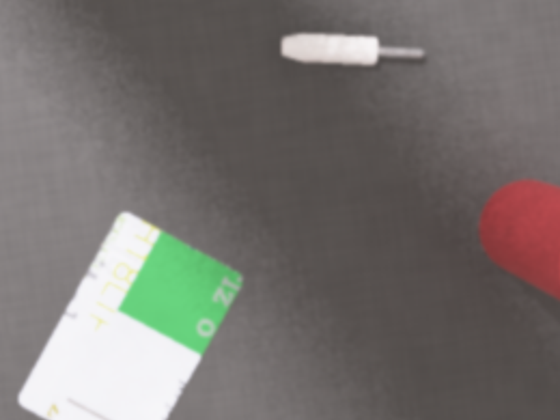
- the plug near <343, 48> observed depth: 0.348 metres
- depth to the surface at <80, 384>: 0.362 metres
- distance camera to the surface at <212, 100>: 0.354 metres
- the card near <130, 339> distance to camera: 0.362 metres
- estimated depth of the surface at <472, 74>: 0.368 metres
